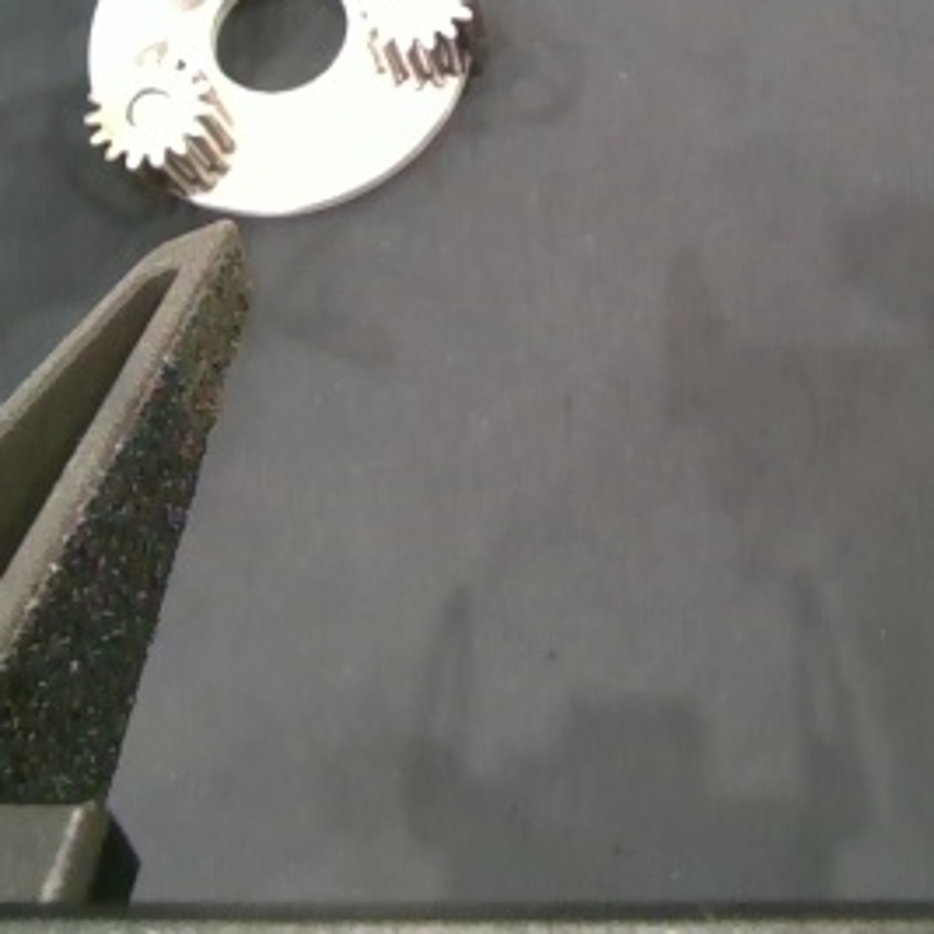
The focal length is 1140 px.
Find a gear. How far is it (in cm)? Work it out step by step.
Pixel: (418, 15)
Edge pixels: (368, 41), (474, 18)
Span in the image = sqrt((474 - 368)^2 + (41 - 18)^2) = 108 px
True span ≈ 3.7 cm
Depth = focal length * true span / span in the image = 1140 * 3.7 / 108 = 39.1 cm
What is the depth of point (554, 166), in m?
0.390
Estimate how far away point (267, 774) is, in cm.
33.4
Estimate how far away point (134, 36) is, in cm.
40.6
